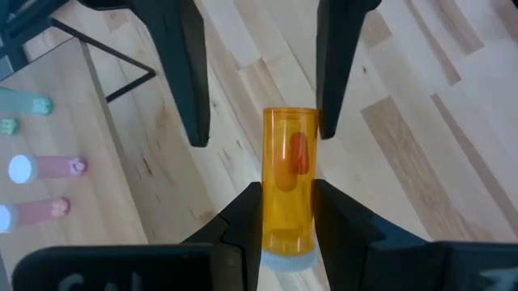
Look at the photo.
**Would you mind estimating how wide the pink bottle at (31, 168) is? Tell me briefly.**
Somewhere near 0.9 inches.

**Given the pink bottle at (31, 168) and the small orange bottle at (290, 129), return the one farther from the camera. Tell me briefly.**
My answer is the pink bottle.

